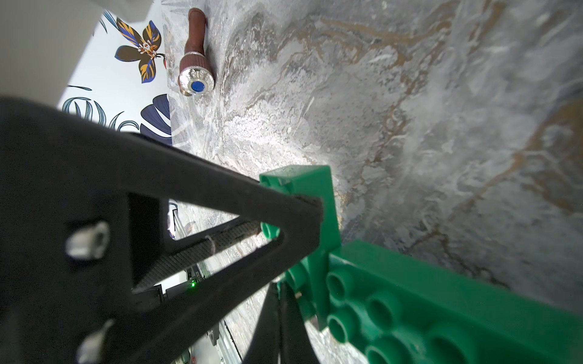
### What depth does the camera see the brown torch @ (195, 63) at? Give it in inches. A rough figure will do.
around 9in

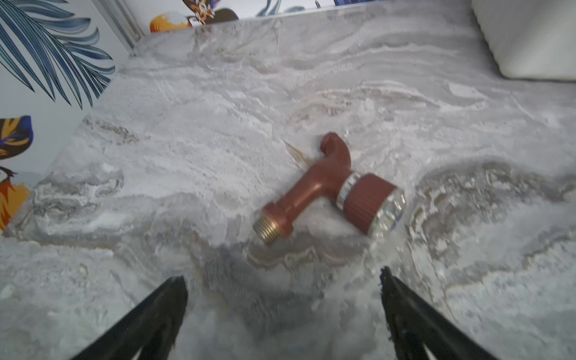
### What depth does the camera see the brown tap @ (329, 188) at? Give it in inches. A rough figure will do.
around 6in

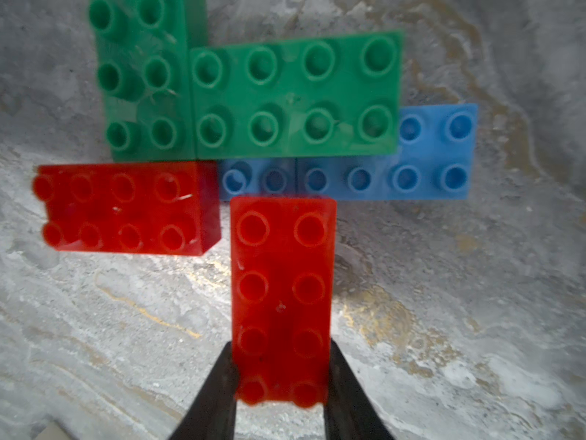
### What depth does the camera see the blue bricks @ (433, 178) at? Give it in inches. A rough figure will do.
around 4in

